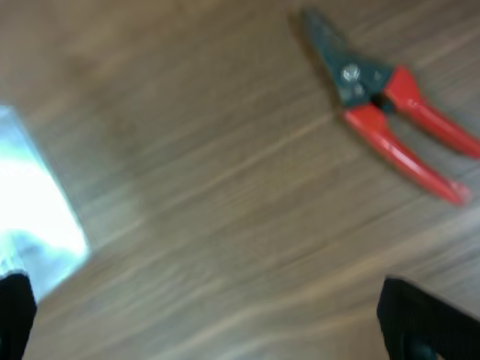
Input: How far apart sideways are the gripper tips and the pliers located at (376, 85), and in what direction? I need it in centimeters. Tell me briefly.
Output: Roughly 11.7 centimetres right.
Input: After a 9 centimetres push forward along its pointing axis, is the end effector still shy of the pliers located at (376, 85)?
Output: yes
